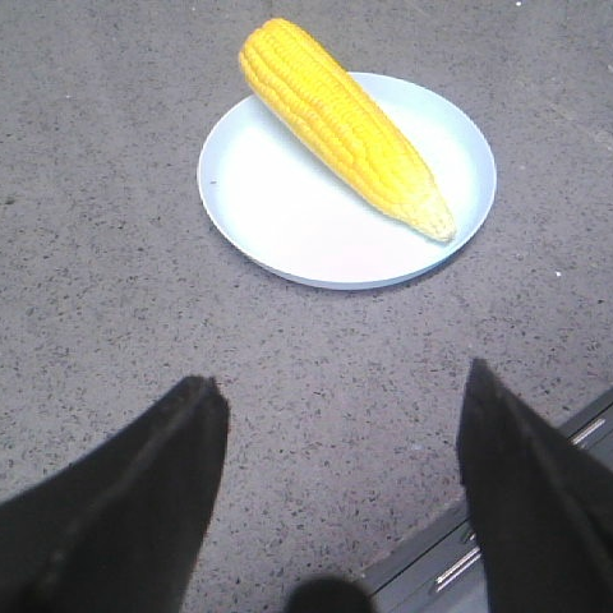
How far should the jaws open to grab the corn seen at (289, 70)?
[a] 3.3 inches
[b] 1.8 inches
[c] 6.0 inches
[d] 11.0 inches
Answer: b
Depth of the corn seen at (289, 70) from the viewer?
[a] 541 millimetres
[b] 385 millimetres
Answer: b
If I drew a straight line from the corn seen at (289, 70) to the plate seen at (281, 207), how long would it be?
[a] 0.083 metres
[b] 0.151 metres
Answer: a
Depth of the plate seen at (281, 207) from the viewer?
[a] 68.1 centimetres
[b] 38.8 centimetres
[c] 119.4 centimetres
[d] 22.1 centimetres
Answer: b
